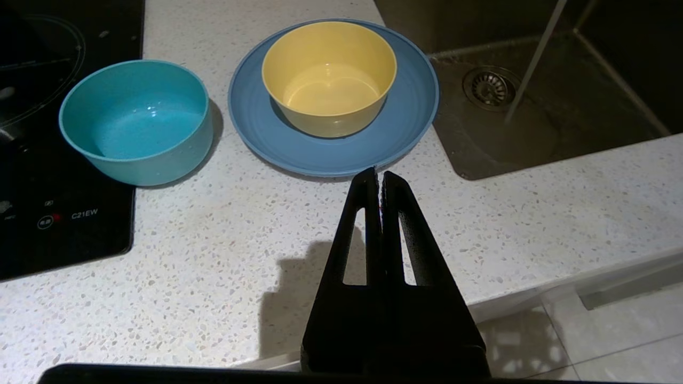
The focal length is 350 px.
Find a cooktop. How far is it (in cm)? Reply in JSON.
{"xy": [67, 36], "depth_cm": 41.8}
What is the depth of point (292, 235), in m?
0.303
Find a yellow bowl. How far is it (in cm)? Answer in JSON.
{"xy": [328, 71], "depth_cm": 37.9}
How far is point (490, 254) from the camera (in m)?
0.293
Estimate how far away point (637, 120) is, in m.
0.600
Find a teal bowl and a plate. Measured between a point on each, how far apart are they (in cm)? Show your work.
Teal bowl: at (134, 112), depth ≈ 34.6 cm
Plate: at (309, 155), depth ≈ 33.4 cm
Difference across the image ≈ 18.3 cm
Depth difference = 34.6 - 33.4 = 1.2 cm
Total distance = √(difference across the image² + depth difference²) = √(18.3² + 1.2²) = 18.3 cm
